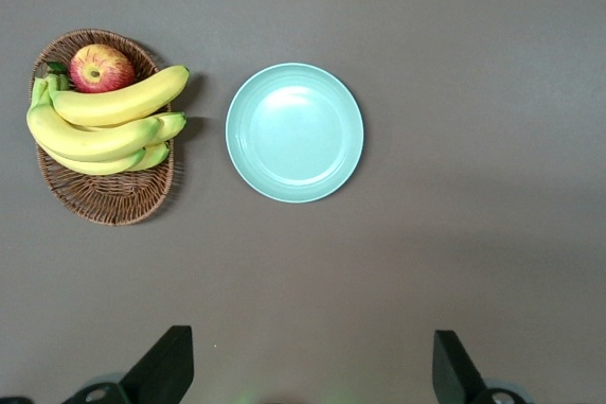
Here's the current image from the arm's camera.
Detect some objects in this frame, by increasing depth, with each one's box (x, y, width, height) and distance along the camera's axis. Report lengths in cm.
1. yellow banana: [26, 82, 135, 80], 51.6 cm
2. red apple: [69, 43, 66, 50], 53.1 cm
3. yellow banana: [49, 65, 141, 61], 53.2 cm
4. yellow banana: [39, 144, 107, 32], 54.9 cm
5. yellow banana: [74, 111, 112, 34], 55.1 cm
6. yellow banana: [127, 142, 43, 30], 57.4 cm
7. turquoise plate: [226, 63, 137, 140], 60.8 cm
8. brown wicker basket: [29, 29, 145, 197], 63.5 cm

